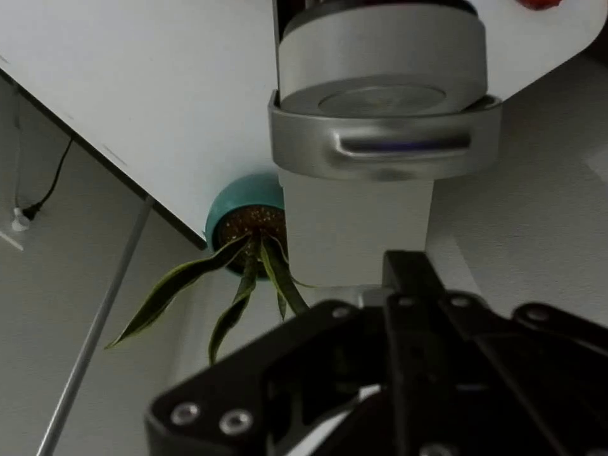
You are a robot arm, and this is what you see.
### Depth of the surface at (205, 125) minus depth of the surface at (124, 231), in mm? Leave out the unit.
-521

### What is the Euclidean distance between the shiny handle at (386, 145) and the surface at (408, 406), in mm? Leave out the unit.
120

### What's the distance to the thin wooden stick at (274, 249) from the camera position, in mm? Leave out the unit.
Thin wooden stick not visible.

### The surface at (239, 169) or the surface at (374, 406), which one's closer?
surface at (374, 406)

